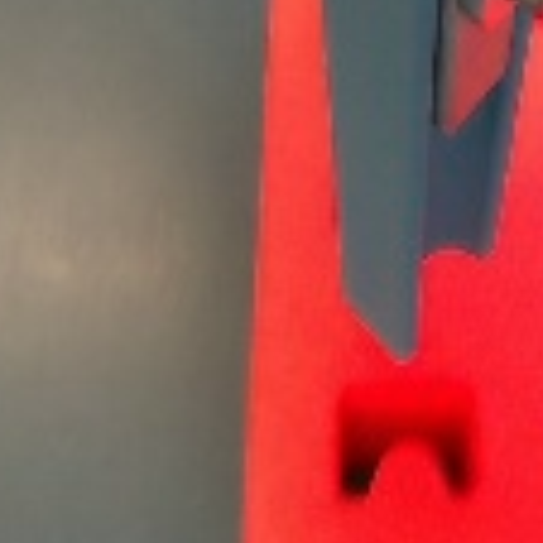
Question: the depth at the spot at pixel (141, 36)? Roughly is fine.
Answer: 36 cm

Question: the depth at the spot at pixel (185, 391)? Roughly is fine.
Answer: 29 cm

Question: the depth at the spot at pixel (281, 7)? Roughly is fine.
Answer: 29 cm

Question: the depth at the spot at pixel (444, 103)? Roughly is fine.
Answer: 14 cm

